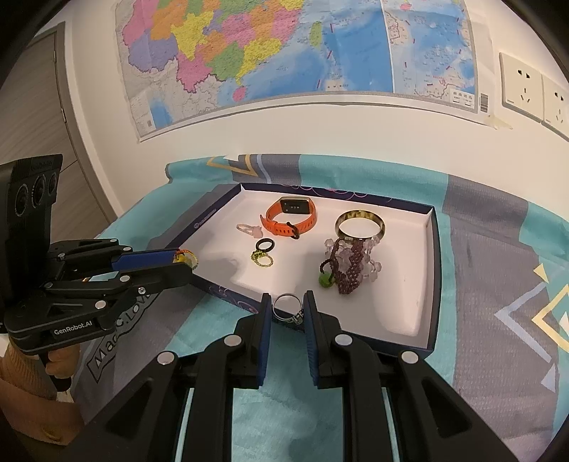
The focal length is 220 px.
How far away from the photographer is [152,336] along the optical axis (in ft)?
0.616

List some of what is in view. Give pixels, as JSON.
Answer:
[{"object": "silver ring", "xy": [288, 309]}]

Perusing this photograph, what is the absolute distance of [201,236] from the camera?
28.6cm

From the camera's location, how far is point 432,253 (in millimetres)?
190

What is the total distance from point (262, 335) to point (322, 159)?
32.8cm

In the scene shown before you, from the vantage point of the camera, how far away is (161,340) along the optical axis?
0.602 feet

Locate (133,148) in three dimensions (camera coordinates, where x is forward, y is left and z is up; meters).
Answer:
(0.631, 0.592, 0.381)

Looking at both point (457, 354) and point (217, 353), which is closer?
point (217, 353)

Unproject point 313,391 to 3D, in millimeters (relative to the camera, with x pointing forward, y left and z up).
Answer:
(135, -20, -109)

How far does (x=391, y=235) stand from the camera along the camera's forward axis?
9.46 inches

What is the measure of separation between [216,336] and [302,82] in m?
0.374

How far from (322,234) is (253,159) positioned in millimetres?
242

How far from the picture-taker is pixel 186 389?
0.212 feet

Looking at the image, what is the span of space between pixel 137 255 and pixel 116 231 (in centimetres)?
36.1

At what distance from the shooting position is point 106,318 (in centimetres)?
8.2

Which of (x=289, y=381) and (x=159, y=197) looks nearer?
(x=289, y=381)

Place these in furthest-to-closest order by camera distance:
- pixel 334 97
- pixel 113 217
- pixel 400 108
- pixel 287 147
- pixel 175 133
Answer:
1. pixel 113 217
2. pixel 175 133
3. pixel 287 147
4. pixel 334 97
5. pixel 400 108

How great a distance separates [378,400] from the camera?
4.8 centimetres
